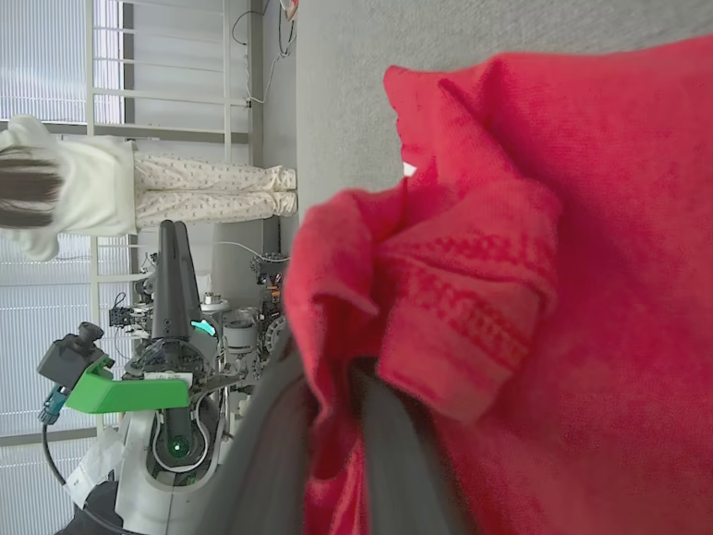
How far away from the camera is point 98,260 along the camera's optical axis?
9.109ft

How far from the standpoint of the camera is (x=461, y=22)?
0.23 m

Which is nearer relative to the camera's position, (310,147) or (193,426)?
(193,426)

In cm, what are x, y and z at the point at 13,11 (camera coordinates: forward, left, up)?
(276.5, 231.0, 172.8)

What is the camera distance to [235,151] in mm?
3458

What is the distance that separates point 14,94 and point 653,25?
3794 millimetres

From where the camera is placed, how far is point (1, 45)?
9.014ft

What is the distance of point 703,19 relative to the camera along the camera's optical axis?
4.90 inches

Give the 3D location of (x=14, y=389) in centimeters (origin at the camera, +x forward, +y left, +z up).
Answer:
(284.1, 226.6, -81.5)

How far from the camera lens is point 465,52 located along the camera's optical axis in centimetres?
22.3

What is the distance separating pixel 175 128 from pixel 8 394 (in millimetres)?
2183

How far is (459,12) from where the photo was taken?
227 millimetres

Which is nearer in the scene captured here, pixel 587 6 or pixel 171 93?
pixel 587 6

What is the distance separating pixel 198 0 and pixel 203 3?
0.04 metres

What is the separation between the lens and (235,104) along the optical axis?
3.44 metres

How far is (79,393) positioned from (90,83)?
3486 millimetres

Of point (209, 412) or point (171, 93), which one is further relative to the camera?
point (171, 93)
